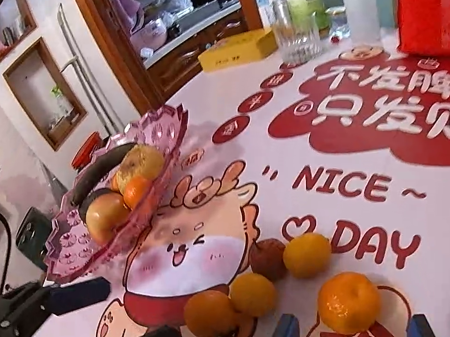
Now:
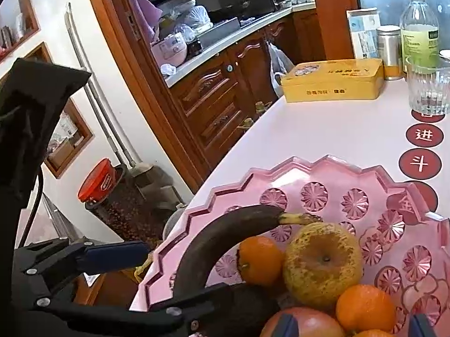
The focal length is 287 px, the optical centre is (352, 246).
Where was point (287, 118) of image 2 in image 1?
[196, 85]
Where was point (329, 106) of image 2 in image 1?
[227, 71]
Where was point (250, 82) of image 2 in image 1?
hidden
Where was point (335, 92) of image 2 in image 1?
[233, 59]
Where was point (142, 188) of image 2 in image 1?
hidden
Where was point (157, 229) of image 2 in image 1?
hidden
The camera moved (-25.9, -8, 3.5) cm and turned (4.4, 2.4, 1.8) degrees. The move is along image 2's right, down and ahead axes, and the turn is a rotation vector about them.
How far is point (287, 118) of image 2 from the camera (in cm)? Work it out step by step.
Match in image 1: (196, 85)
Lens distortion: too large to triangulate
Depth by eye ≈ 46.5 cm
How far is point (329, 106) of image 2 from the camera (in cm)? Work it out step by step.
Match in image 1: (227, 71)
Lens distortion: too large to triangulate
Depth by eye ≈ 46.8 cm
